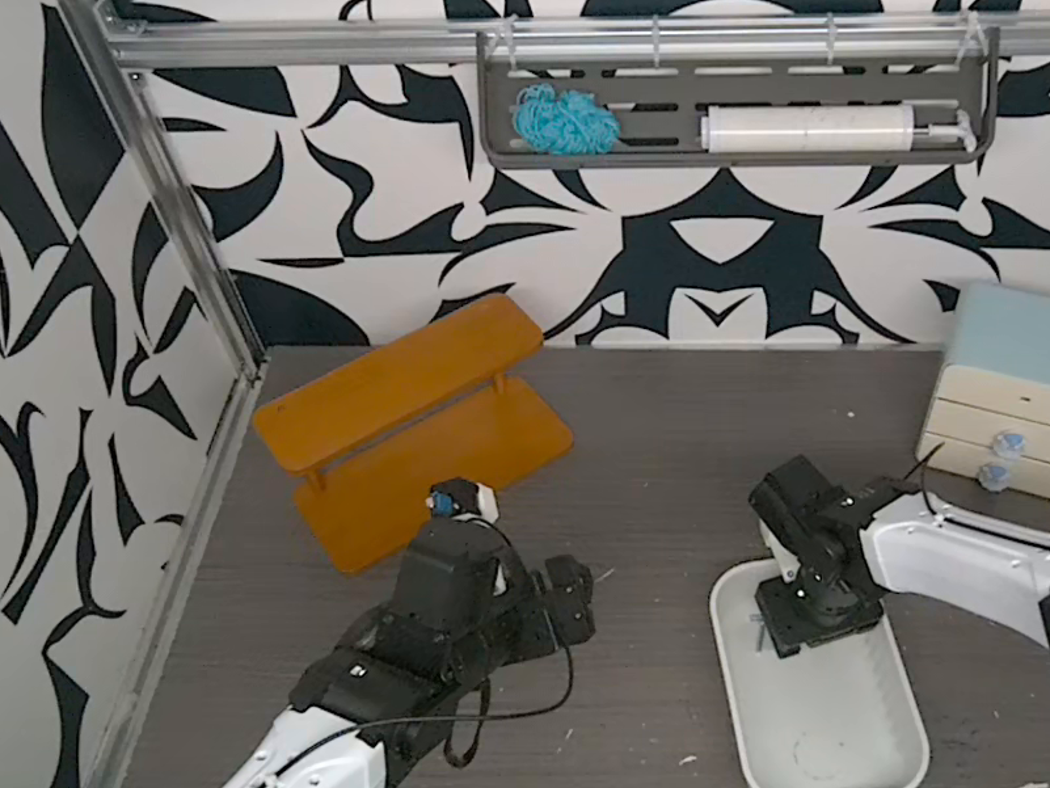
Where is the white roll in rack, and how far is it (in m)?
(722, 129), 0.917 m
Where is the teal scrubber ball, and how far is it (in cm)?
(548, 116), 92.1 cm
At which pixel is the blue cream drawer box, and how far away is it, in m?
(1027, 388), 0.986 m
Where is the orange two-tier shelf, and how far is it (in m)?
(374, 438), 0.961 m
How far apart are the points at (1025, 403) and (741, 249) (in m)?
0.37
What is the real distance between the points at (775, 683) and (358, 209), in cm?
68.4
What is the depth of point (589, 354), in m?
1.25
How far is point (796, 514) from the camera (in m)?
0.79
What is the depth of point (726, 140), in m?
0.92
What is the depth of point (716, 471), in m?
1.11
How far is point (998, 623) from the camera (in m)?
0.63
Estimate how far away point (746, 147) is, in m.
0.92
